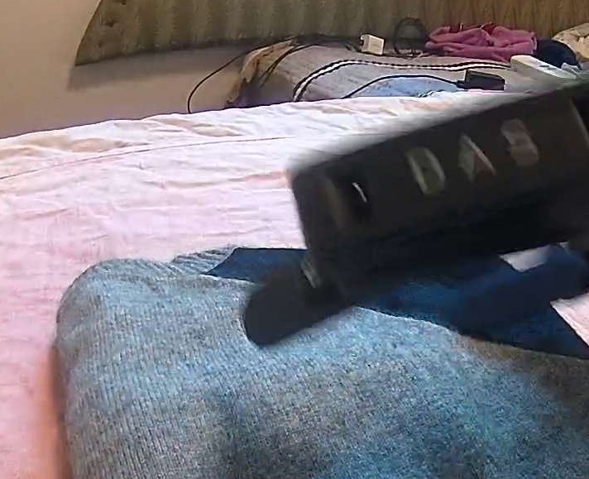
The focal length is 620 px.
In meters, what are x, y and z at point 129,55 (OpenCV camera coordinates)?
(-0.364, -0.417, 1.301)

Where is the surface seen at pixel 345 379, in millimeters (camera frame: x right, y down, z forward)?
(14, 39, 171)

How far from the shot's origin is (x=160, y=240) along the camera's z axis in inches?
14.56

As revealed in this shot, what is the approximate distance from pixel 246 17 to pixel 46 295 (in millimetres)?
1162

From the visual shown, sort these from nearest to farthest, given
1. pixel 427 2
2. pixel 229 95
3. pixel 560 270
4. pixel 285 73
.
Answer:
pixel 560 270 → pixel 285 73 → pixel 229 95 → pixel 427 2

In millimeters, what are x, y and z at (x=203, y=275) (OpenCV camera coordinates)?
(-37, 14, 251)

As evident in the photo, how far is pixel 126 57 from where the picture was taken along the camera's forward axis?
130.4 centimetres

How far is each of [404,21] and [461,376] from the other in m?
1.450

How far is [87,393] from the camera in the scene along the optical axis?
183 millimetres

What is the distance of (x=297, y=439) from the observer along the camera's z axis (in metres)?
0.153

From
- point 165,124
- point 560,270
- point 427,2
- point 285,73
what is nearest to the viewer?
point 560,270

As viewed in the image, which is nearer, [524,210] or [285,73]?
[524,210]

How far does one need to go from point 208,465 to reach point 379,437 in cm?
4.5

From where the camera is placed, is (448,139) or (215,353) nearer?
(448,139)

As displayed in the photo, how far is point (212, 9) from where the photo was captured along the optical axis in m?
1.312

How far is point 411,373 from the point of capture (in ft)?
0.571

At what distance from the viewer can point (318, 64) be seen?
114.1 centimetres

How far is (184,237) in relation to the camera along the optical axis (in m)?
0.373

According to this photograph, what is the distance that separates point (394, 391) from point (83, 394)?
9.7 centimetres

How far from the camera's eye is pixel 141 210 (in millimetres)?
412

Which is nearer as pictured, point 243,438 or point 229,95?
point 243,438

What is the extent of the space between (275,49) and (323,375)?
4.039 feet

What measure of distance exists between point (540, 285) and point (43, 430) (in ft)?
0.622
